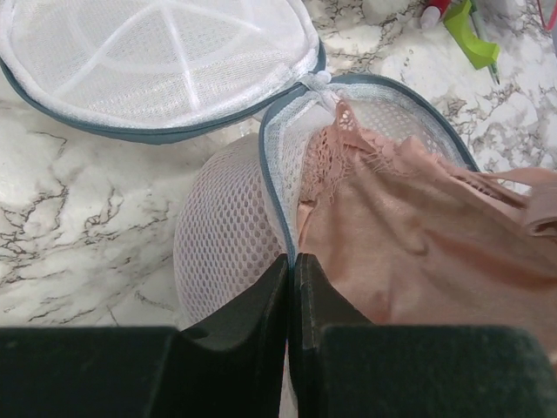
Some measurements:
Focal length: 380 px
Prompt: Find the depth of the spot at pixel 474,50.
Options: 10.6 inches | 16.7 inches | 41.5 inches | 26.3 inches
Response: 16.7 inches

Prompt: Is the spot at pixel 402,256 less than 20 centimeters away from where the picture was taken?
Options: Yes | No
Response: Yes

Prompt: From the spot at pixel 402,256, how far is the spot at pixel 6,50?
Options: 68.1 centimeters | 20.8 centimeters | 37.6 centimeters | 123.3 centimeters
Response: 20.8 centimeters

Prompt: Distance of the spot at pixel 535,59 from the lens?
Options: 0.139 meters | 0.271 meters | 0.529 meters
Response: 0.529 meters

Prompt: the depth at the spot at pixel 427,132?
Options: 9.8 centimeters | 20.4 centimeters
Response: 20.4 centimeters

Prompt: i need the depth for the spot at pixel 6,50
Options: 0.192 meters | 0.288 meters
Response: 0.192 meters

